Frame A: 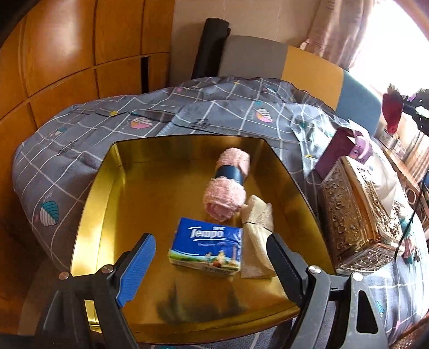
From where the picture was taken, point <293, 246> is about 202mm away.
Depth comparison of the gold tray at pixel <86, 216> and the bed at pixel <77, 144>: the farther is the bed.
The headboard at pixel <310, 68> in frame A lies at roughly 729mm from the camera.
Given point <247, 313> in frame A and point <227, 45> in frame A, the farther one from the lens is point <227, 45> in frame A.
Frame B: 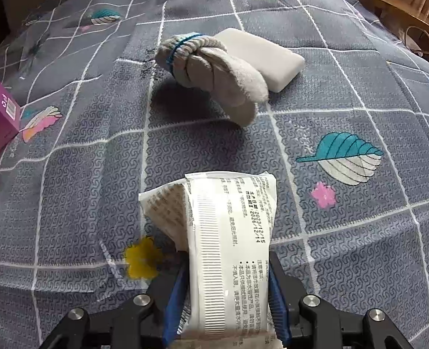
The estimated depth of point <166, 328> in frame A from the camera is 115mm.
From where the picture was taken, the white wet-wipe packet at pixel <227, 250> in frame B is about 96mm away.
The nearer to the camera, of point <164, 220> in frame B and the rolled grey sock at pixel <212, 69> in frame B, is point <164, 220> in frame B.
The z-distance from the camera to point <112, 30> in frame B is 311mm.
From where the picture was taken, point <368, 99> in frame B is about 192mm away.
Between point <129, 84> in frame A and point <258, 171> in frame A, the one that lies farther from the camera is point <129, 84> in frame A.
